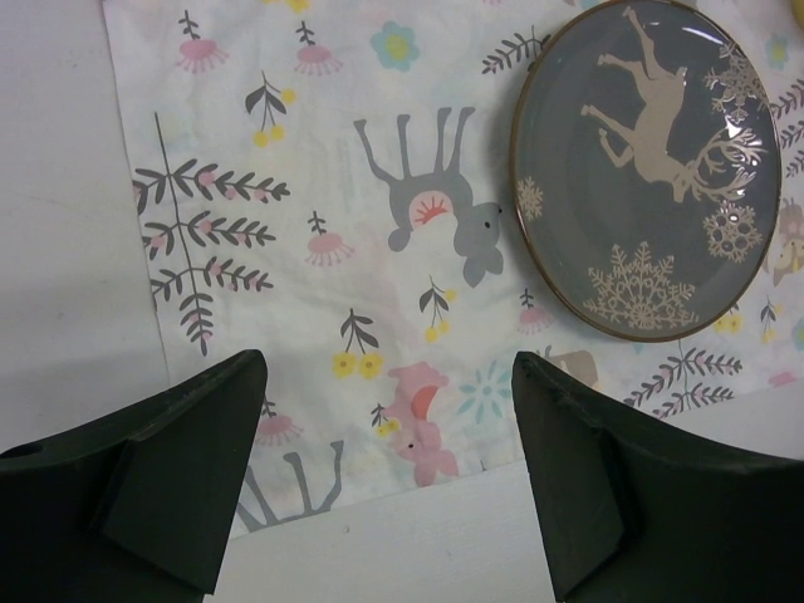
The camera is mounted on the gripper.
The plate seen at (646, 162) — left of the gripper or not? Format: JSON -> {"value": false}
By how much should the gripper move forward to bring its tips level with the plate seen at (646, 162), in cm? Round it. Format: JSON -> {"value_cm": 19}
